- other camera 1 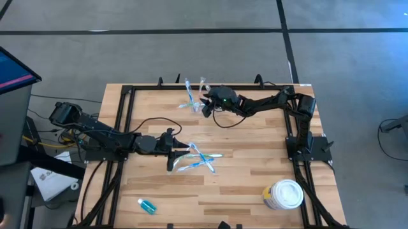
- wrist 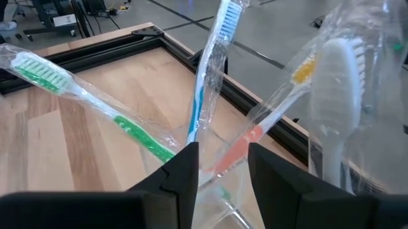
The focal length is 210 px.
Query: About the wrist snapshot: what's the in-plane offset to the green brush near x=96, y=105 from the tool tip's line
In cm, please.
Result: 8.6cm to the left / 1.1cm up.
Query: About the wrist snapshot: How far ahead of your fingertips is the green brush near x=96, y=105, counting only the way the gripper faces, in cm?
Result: Around 4.1cm.
